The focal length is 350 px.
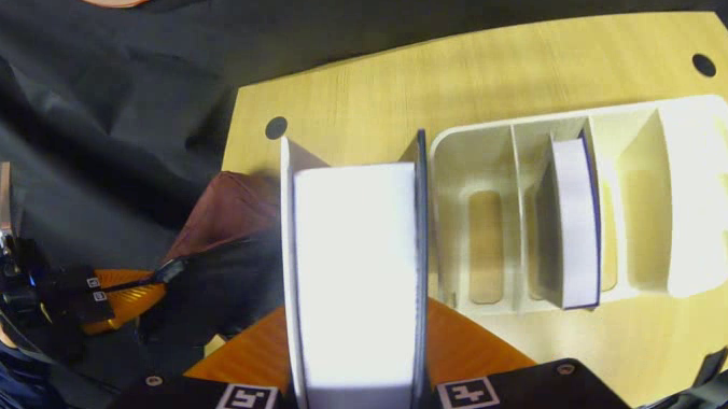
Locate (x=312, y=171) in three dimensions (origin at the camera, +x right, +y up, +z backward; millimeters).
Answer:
(-15, 11, -103)

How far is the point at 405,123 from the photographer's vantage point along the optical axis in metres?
0.587

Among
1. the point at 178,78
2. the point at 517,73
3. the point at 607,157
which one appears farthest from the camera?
the point at 178,78

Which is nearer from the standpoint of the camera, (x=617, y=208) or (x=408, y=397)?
(x=408, y=397)

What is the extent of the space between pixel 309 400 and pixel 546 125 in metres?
0.334

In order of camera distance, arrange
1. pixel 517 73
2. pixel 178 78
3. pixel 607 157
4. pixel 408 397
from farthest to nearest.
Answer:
pixel 178 78 > pixel 517 73 > pixel 607 157 > pixel 408 397

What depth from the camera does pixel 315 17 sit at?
18.40 inches

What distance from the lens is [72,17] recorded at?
36.9 centimetres

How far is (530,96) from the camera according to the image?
0.500 meters

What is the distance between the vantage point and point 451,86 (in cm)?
56.2

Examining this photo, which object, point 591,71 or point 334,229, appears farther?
point 591,71

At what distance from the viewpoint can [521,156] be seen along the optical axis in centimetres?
38.6

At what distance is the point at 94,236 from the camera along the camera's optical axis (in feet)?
2.330

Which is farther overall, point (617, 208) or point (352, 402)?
point (617, 208)

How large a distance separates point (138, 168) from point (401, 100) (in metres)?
0.672

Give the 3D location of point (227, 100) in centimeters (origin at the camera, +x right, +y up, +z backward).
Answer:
(-34.8, 29.2, -79.9)

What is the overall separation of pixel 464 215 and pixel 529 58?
1.093 feet

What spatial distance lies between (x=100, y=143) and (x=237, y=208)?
45.6cm

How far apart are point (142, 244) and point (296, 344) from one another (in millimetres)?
946

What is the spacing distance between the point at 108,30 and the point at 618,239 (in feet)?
3.144

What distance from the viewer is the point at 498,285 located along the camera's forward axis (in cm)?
46.6

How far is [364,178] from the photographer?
0.102m

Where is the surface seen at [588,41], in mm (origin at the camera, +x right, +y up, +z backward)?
(414, 309, -461)
